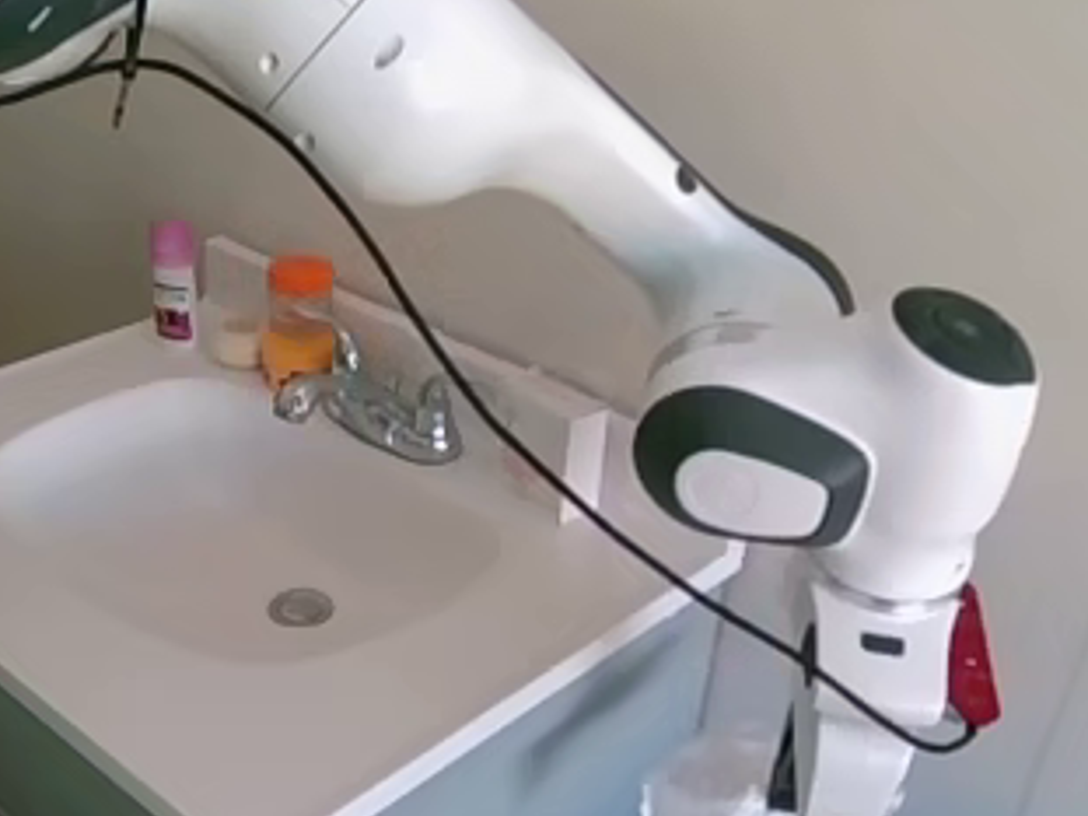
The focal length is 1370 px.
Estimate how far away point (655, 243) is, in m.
0.681
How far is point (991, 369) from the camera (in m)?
0.579
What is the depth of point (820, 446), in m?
0.601
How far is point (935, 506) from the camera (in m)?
0.619
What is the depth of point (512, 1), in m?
0.549
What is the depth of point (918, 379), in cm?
58.7
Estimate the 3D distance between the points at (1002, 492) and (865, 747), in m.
0.135
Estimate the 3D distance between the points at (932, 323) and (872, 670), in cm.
16.4
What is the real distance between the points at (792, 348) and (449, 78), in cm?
19.6
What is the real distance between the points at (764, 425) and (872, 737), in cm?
16.8
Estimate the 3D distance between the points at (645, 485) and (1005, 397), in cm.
15.9
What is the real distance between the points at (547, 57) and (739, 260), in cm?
16.1
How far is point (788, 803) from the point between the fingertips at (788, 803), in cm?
1.5
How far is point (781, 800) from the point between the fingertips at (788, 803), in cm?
1.9
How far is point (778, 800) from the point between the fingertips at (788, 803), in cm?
1.9
